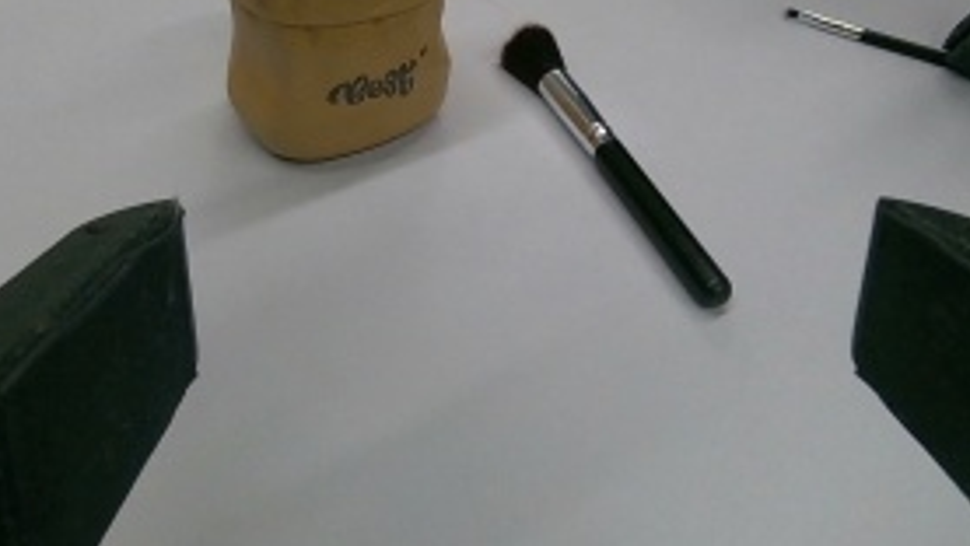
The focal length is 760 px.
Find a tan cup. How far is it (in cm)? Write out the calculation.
Pixel: (337, 57)
Edge pixels: (237, 23), (440, 18)
Span in pixels = sqrt((440 - 237)^2 + (23 - 18)^2) = 203 px
True span ≈ 7.0 cm
Distance from the camera = focal length * true span / span in pixels = 760 * 7.0 / 203 = 26.2 cm
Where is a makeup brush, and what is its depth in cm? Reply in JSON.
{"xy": [530, 57], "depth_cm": 31.9}
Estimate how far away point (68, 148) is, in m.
0.289
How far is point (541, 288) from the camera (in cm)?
24.8
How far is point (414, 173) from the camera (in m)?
0.285
